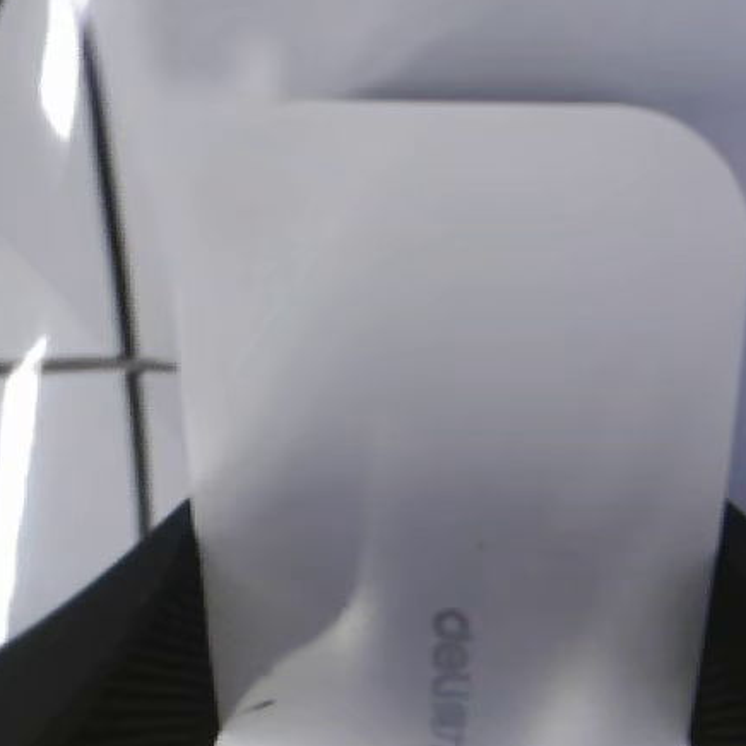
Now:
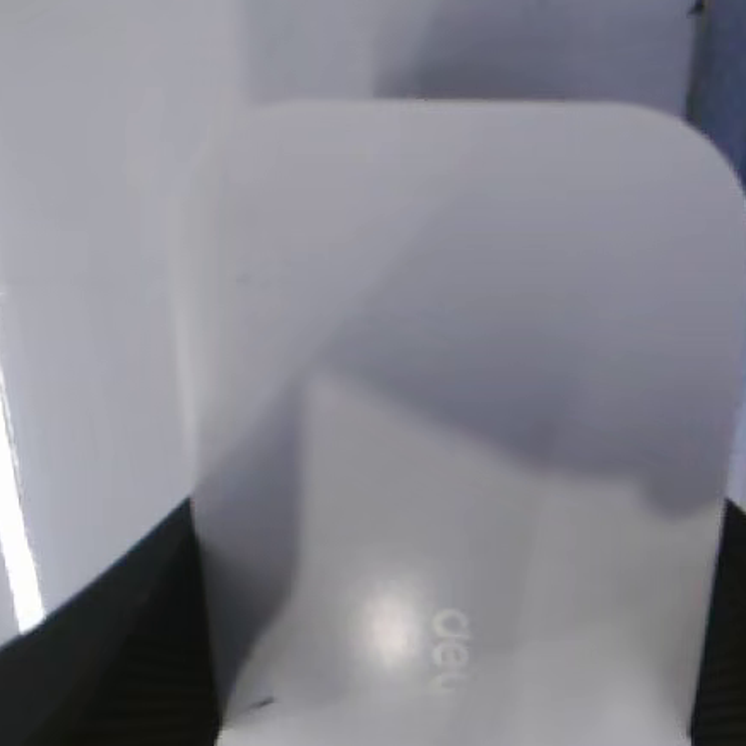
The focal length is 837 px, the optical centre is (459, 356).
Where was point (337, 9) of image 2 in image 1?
out of view
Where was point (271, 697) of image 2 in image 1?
moved
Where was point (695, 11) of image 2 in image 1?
out of view
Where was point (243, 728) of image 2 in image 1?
moved
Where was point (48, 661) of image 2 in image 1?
on the gripper
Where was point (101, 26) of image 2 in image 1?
out of view
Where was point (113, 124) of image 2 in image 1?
out of view
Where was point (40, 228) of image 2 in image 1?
out of view
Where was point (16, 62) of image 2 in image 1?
out of view
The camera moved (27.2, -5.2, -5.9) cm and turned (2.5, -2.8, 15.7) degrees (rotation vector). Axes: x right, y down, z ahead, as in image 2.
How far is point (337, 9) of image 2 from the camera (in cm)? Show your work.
In image 1: out of view, so can't triangulate
Estimated depth: about 12.0 cm
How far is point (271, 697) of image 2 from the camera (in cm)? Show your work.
In image 1: it moved, so can't triangulate
Estimated depth: about 10.7 cm
